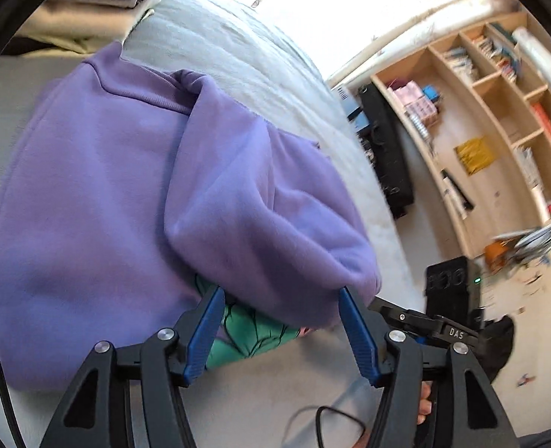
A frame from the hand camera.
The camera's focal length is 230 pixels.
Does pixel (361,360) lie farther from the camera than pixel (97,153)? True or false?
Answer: False
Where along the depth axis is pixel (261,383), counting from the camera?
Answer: Approx. 16.4 cm
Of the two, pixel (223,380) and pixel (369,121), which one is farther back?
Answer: Pixel (369,121)
